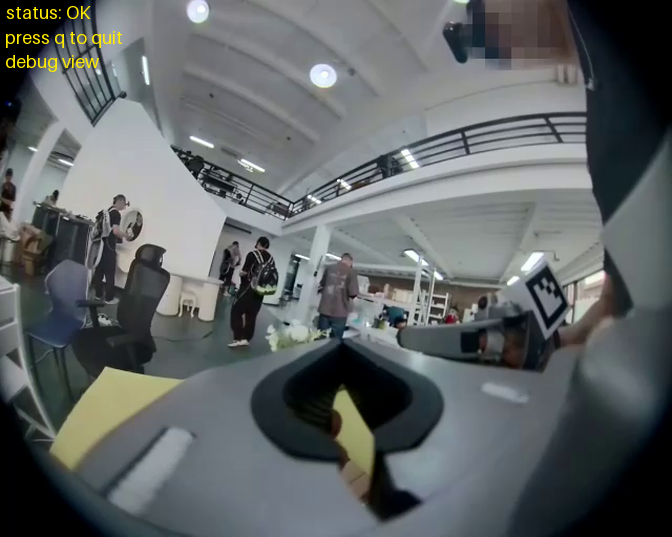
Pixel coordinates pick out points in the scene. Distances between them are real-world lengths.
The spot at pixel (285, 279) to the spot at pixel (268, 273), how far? 4.21 m.
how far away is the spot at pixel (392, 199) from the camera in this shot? 2.05 m.
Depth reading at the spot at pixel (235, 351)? 1.73 m.
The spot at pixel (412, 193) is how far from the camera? 1.82 m.
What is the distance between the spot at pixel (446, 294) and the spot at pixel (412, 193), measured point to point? 5.54 m.
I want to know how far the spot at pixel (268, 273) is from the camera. 1.97 m.
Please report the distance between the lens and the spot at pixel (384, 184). 2.10 m.
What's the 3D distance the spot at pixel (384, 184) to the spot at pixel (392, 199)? 0.28 m.
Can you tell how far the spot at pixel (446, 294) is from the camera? 5.56 m.
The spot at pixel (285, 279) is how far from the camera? 5.97 m.
